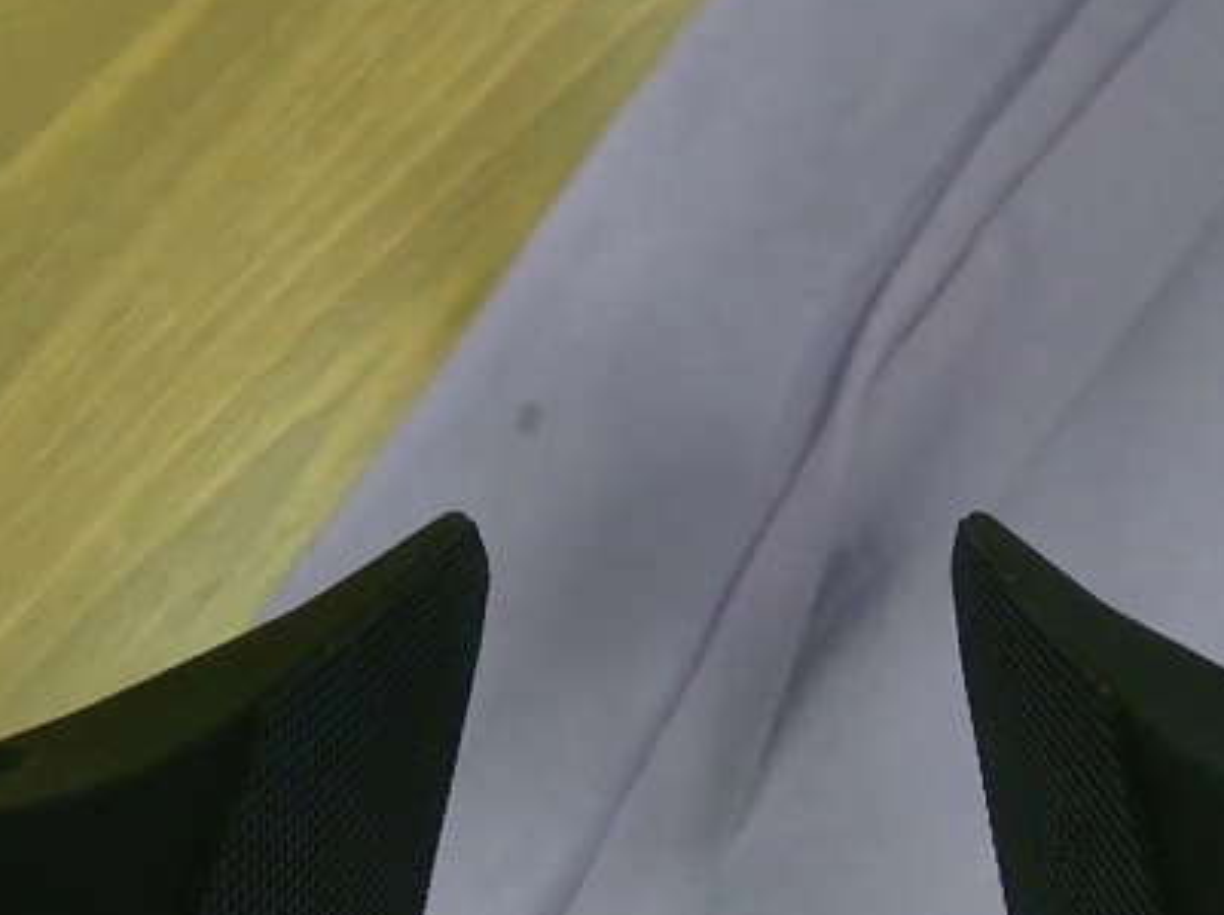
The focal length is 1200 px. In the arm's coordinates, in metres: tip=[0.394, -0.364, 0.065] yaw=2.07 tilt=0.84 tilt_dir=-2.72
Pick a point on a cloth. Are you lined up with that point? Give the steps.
Cloth: pixel (1185, 163)
Spot straight below the gripper: (704, 475)
Offset right in the picture ≈ 0.081 m
Offset up in the picture ≈ 0.051 m
Picture right, in the arm's axes = (cos(yaw), sin(yaw)) = (cos(2.07), sin(2.07)) = (-0.479, 0.878)
Picture up, in the arm's axes = (-sin(yaw), cos(yaw)) = (-0.878, -0.479)
Move = offset right × picture right + offset up × picture up = 0.081 × (-0.479, 0.878) + 0.051 × (-0.878, -0.479) = (-0.084, 0.047) m
Target = tip + move = (0.394, -0.364) + (-0.084, 0.047) = (0.310, -0.317) m
Distance to move = √((-0.084)² + 0.047²) = 0.096 m
Lined up (within 0.02 m)? 0.096 ≥ 0.02, so no
